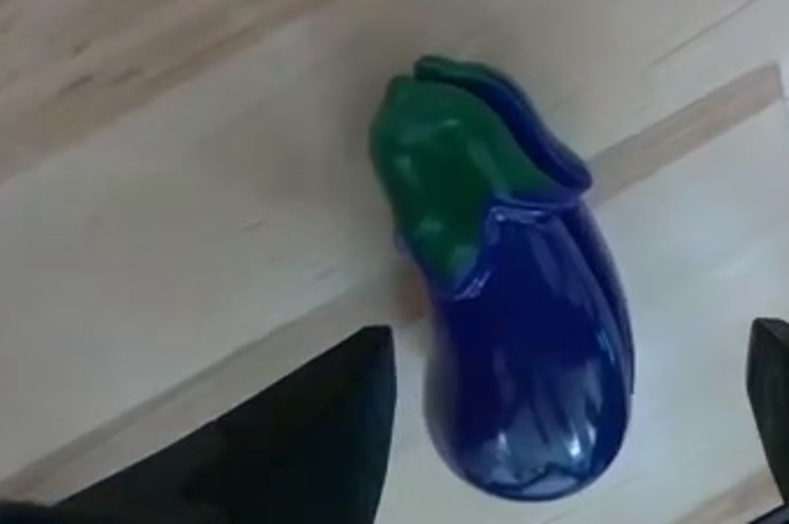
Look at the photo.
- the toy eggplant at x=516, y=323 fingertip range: 10 millimeters
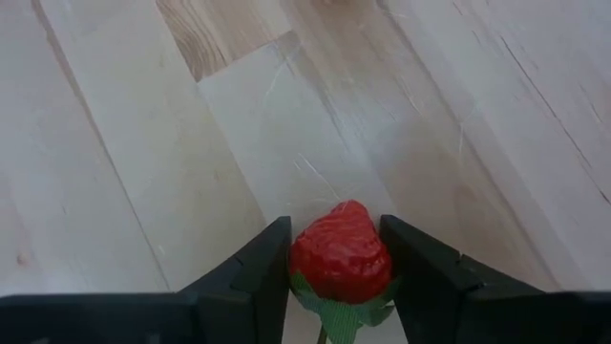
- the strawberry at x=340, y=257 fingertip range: 26 millimeters
